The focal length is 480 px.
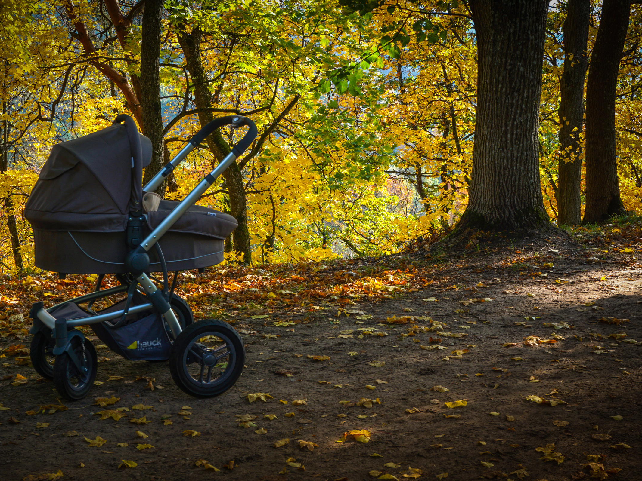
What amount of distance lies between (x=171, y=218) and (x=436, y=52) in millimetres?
12791

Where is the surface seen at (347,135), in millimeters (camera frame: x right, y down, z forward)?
(655, -2580, 11752)

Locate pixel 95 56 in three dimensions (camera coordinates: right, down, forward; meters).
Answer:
(-4.91, -4.03, 10.59)

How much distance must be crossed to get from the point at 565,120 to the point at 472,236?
580cm

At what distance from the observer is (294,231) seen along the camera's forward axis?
17909mm

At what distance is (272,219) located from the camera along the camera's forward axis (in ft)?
50.2

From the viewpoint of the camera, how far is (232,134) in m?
16.0

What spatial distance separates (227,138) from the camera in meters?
18.2

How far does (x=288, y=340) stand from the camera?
14.5ft

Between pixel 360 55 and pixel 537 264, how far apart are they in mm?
5224

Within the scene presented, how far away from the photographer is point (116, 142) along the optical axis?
3155 millimetres

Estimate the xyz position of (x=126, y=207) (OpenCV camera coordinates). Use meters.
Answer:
(-1.23, -0.21, 3.05)

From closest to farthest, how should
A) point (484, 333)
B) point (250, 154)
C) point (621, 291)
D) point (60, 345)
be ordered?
1. point (60, 345)
2. point (484, 333)
3. point (621, 291)
4. point (250, 154)

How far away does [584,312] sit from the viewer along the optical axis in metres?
4.51

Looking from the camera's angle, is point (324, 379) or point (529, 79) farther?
point (529, 79)

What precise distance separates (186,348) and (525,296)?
3755mm

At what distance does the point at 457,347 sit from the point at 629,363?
1.22 m

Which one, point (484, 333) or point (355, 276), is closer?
point (484, 333)

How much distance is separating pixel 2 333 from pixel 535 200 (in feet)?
22.5

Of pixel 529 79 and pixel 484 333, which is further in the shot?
pixel 529 79

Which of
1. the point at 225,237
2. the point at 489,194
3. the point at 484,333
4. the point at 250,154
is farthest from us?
the point at 250,154

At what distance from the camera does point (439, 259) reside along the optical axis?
707cm

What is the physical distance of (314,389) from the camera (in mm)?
3334
